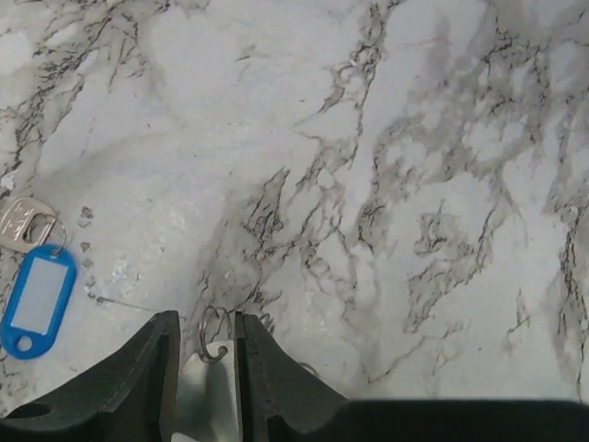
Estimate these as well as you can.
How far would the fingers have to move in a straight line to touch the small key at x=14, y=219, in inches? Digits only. 4.2
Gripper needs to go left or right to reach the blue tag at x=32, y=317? left
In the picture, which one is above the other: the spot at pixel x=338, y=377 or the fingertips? the fingertips
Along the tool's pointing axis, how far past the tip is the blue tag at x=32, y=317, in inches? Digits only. 1.0
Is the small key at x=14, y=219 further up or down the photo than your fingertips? up
